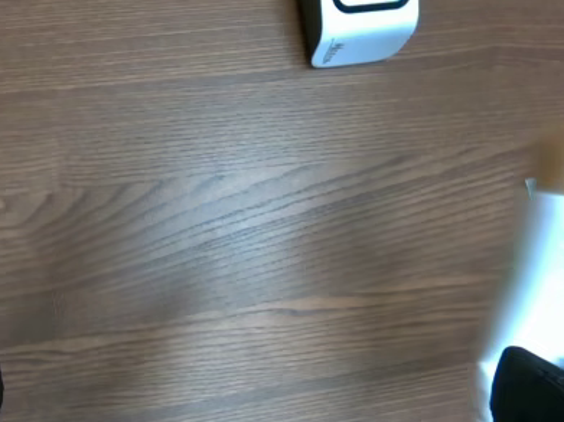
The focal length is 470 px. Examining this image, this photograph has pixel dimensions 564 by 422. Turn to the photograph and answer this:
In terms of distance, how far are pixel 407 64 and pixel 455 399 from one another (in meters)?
0.32

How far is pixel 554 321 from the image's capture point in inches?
19.19

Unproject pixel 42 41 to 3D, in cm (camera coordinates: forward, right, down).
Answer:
(38.7, -20.8, -14.8)

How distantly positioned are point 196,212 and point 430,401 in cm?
27.8

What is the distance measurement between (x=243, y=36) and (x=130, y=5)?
0.10 m

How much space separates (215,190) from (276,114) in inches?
3.59

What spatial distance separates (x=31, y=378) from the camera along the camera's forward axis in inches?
14.31

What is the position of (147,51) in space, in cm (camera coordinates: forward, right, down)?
(40.9, -12.1, -14.3)

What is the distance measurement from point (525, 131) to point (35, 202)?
1.559ft

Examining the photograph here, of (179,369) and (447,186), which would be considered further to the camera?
(447,186)

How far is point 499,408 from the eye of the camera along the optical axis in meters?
0.09

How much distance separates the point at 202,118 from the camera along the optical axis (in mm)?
416

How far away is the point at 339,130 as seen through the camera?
1.469ft

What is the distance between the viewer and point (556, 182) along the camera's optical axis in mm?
502

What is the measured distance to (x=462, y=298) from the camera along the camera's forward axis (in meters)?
0.47

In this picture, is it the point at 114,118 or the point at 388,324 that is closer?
the point at 114,118

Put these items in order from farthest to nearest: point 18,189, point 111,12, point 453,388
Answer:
point 453,388 > point 111,12 > point 18,189

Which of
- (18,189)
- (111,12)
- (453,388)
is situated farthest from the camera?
(453,388)

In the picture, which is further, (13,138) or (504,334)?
(504,334)

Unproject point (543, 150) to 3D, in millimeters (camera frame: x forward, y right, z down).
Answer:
(501, 265, -62)

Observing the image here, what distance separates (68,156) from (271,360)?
0.25 m

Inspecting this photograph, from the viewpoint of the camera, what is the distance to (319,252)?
43.3cm

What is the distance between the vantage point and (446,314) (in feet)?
1.51
